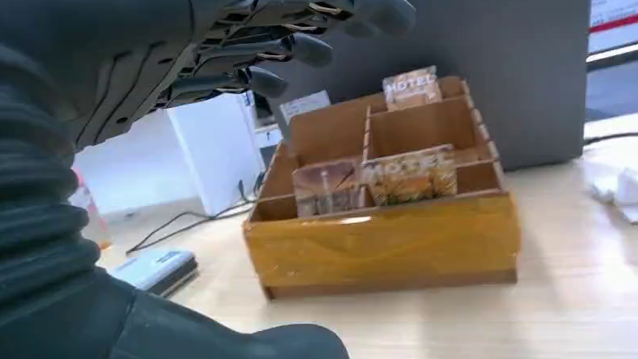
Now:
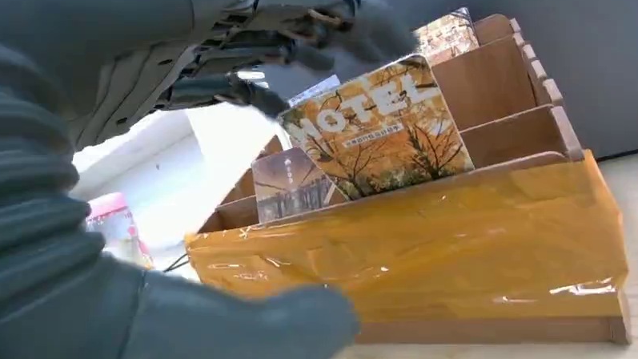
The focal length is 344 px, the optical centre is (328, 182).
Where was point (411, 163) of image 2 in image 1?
[425, 190]
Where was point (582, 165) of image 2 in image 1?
[508, 199]
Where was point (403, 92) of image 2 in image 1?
[436, 159]
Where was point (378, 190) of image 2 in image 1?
[400, 201]
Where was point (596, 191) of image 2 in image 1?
[514, 210]
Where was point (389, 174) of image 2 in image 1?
[410, 194]
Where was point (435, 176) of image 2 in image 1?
[434, 196]
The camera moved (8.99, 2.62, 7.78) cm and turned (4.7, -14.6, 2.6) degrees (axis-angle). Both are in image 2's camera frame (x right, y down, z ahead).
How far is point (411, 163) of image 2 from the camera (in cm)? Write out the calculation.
Same point in image 1: (425, 190)
Lens distortion: small
Corrected for the turn = (425, 190) rotated by (-4.7, 14.6, -2.6) degrees = (531, 214)
Shift in x = 531 - 411 = 120 px
Pixels from centre = 531 - 328 = 203 px
Depth = (focal length * move right - pixels from centre * move ahead) / shift = (344 * 8.99 - 203 * 7.78) / 120 = (3092.56 - 1579.34) / 120 = 1513.22 / 120 = 12.6 cm
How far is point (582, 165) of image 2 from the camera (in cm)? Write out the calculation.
Same point in image 1: (508, 199)
Lens distortion: small
Corrected for the turn = (508, 199) rotated by (-4.7, 14.6, -2.6) degrees = (644, 222)
Shift in x = 644 - 582 = 62 px
Pixels from centre = 644 - 328 = 316 px
Depth = (focal length * move right - pixels from centre * move ahead) / shift = (344 * 8.99 - 316 * 7.78) / 62 = (3092.56 - 2458.48) / 62 = 634.08 / 62 = 10.2 cm
